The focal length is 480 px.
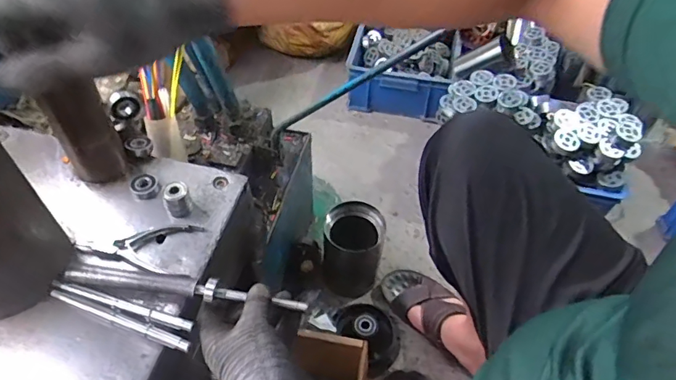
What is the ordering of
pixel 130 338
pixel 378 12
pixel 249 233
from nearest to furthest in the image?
pixel 378 12, pixel 130 338, pixel 249 233

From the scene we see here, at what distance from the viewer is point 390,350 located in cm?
93.6

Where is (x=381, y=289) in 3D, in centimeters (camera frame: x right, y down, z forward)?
(9.2, 21.1, 101.6)

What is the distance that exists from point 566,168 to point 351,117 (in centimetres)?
60.1

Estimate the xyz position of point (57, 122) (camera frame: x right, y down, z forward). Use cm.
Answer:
(-31.8, -7.7, 54.5)

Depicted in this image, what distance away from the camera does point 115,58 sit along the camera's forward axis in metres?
0.32

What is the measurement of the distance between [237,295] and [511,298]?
0.32 m

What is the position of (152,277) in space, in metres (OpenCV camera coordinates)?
(-0.196, 0.092, 0.506)

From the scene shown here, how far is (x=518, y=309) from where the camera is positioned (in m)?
0.57

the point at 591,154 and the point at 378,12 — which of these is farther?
the point at 591,154

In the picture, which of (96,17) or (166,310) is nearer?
(96,17)

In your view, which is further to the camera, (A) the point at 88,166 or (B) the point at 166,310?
(A) the point at 88,166

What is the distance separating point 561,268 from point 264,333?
0.32 metres

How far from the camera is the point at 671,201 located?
4.047 ft

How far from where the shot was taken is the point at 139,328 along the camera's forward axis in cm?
47.8

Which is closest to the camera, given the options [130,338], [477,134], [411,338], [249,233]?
[130,338]

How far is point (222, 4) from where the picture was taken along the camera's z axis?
0.31 metres

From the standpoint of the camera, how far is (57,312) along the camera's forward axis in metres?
0.49

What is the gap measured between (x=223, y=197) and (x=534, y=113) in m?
0.80

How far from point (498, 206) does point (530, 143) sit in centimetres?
8.9

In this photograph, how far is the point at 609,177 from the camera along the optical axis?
1.04m

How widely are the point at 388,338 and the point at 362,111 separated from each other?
2.260 ft

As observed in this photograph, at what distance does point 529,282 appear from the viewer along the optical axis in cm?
56.1
